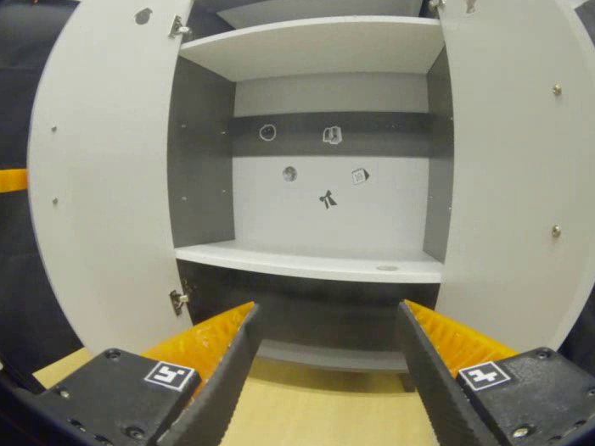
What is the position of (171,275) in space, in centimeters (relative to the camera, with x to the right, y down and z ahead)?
(-23.5, 11.2, 45.7)

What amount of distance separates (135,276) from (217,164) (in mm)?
353

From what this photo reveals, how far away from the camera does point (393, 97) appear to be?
0.528 metres

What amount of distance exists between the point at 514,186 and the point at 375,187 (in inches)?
17.17

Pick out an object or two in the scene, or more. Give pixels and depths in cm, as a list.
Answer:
- shoe cabinet (324, 43): 38.6 cm

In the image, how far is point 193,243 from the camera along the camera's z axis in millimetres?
538

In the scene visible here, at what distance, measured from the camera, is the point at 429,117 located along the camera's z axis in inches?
20.23

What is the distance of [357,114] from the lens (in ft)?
1.844

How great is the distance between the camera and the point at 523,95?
123mm

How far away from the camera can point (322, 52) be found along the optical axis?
0.428 metres

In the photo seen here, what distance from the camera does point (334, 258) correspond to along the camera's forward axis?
0.508m

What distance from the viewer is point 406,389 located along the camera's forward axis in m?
0.410

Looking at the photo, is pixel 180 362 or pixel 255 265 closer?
pixel 180 362

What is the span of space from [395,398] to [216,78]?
0.876 meters

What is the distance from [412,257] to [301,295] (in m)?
0.269

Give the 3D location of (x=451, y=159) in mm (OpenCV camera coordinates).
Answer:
(247, -113, 377)

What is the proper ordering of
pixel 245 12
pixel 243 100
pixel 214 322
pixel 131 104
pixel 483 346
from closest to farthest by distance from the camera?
pixel 483 346, pixel 214 322, pixel 131 104, pixel 245 12, pixel 243 100
